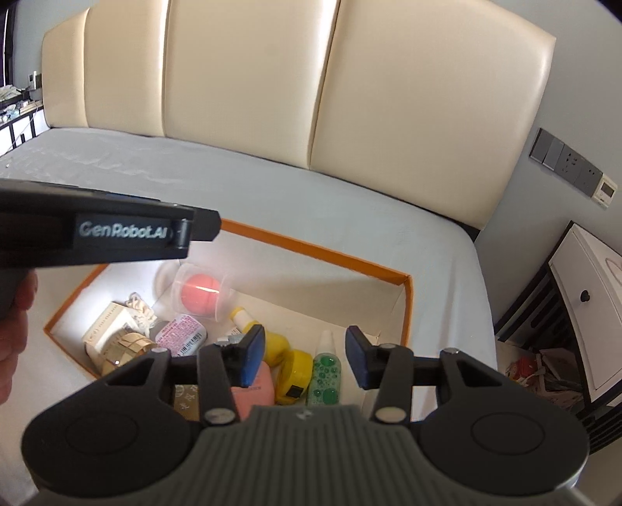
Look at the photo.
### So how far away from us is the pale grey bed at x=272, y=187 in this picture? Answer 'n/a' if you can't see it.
Approx. 62.3 cm

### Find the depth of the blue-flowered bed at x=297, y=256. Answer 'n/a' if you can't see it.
n/a

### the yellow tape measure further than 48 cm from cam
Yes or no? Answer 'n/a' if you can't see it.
No

